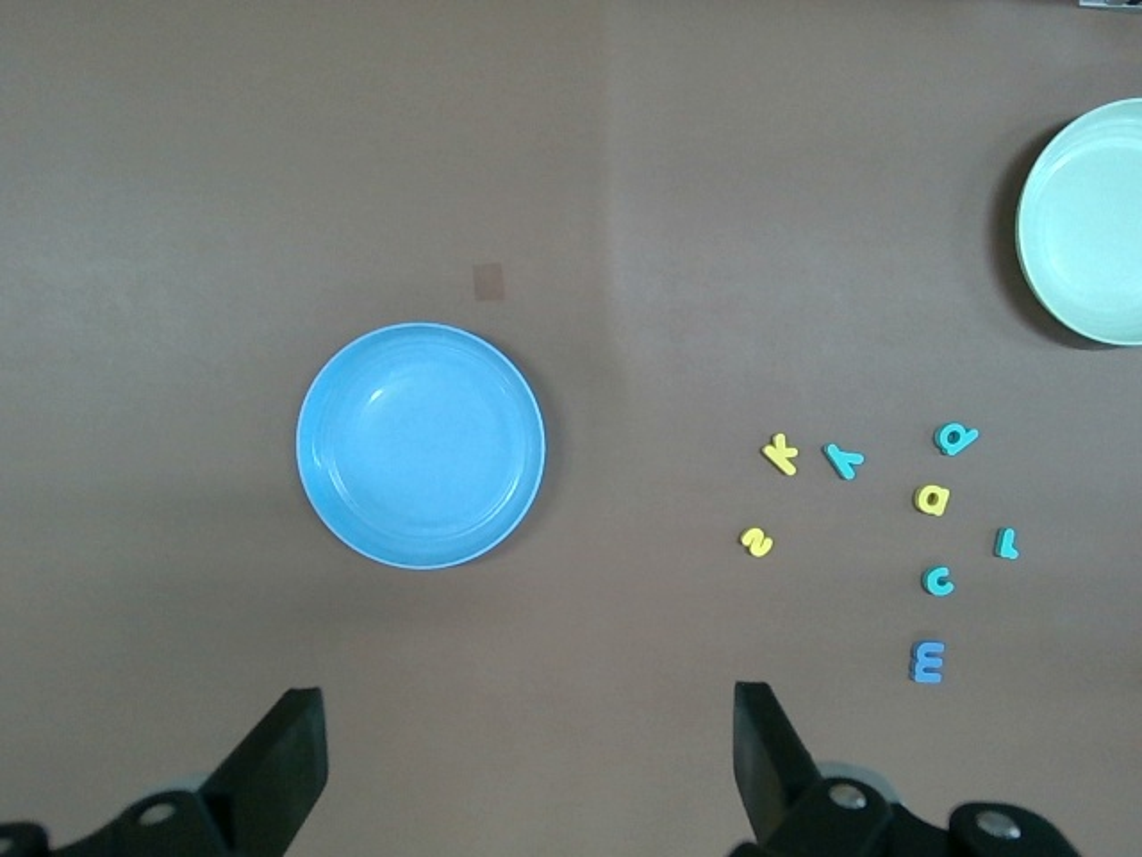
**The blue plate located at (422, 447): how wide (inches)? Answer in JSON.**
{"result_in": 7.8}

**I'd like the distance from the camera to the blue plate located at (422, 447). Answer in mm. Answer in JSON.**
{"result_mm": 571}

